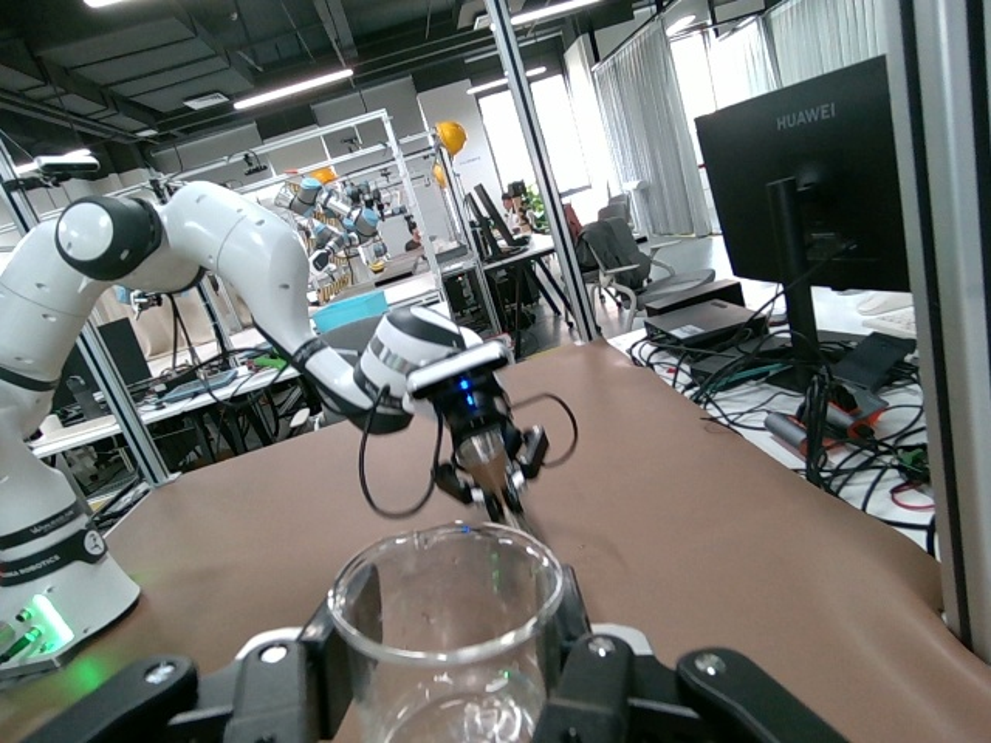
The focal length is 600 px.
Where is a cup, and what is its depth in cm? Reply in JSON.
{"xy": [442, 610], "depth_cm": 15.4}
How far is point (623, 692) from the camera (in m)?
0.10
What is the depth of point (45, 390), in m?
0.83
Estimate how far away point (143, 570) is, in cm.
102.7
